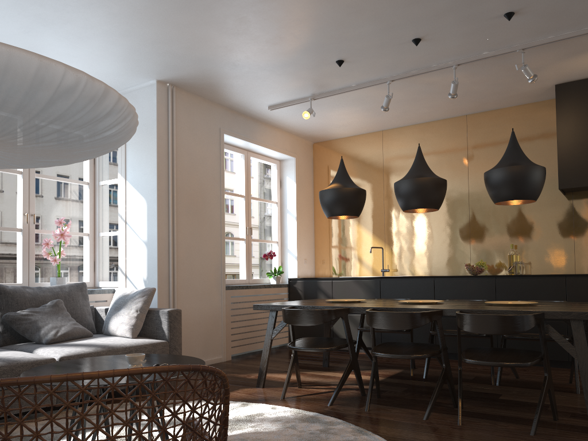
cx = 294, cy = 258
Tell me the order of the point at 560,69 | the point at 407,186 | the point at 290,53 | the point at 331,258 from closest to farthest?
the point at 407,186, the point at 290,53, the point at 560,69, the point at 331,258

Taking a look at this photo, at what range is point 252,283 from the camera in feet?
20.7

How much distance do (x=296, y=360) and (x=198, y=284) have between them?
1637 mm

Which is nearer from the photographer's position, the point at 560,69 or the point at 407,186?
the point at 407,186

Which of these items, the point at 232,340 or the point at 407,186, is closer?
the point at 407,186

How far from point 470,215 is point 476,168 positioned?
21.5 inches

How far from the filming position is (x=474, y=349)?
334 centimetres

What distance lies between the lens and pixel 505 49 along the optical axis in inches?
167

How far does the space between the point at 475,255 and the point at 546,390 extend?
3.11 m

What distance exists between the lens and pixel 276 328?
4.16 meters

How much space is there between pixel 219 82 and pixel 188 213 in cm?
131

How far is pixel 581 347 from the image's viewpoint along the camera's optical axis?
2948 mm

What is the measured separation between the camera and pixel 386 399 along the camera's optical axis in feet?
12.1

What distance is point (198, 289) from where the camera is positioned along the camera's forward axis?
5.20m

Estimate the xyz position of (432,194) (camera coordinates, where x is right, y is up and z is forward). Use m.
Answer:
(1.05, 0.48, 3.86)

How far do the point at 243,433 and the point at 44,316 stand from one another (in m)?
2.00

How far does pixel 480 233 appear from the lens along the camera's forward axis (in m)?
5.90

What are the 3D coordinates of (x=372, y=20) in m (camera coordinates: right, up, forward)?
(0.58, 1.76, 3.75)

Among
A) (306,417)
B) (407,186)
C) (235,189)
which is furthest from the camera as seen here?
(235,189)

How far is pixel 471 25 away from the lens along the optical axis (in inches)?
152

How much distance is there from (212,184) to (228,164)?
4749cm

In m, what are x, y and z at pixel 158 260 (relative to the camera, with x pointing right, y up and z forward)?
(-1.27, -0.02, 4.77)

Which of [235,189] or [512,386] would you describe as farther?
[235,189]
